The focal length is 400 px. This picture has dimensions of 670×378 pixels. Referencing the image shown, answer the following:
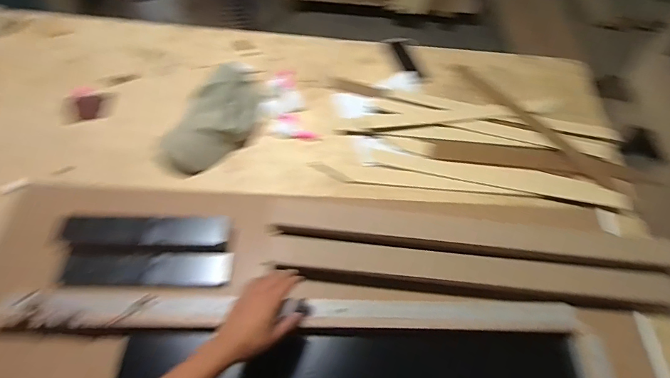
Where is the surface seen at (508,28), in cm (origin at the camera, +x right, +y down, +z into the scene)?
(109.6, -101.1, 246.0)

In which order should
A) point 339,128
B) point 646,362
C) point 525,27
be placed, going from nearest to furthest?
point 646,362 < point 339,128 < point 525,27

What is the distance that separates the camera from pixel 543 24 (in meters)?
2.331

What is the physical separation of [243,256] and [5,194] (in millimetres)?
544

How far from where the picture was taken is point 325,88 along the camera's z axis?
40.85 inches

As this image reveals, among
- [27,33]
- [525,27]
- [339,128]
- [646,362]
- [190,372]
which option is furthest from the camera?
[525,27]

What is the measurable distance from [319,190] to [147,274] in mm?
372

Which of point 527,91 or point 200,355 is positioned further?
point 527,91

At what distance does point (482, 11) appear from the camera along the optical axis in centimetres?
253.7

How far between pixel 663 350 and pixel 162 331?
35.65 inches

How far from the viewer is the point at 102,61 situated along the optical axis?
135.4 cm

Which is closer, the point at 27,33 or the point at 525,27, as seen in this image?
the point at 27,33

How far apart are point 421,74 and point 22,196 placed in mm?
971

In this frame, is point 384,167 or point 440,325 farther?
point 384,167

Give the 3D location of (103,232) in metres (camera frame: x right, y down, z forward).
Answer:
(-0.441, 0.084, 0.788)

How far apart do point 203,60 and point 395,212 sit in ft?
2.433

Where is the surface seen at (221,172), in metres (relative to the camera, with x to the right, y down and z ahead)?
(-0.250, -0.035, 0.898)

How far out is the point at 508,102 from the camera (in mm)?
1025

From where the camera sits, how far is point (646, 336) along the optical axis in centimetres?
72.0

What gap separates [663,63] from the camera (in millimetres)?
1247

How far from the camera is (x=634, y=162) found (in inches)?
52.79

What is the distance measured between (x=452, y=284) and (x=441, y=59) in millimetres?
650

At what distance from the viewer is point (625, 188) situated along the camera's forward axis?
89.5 centimetres
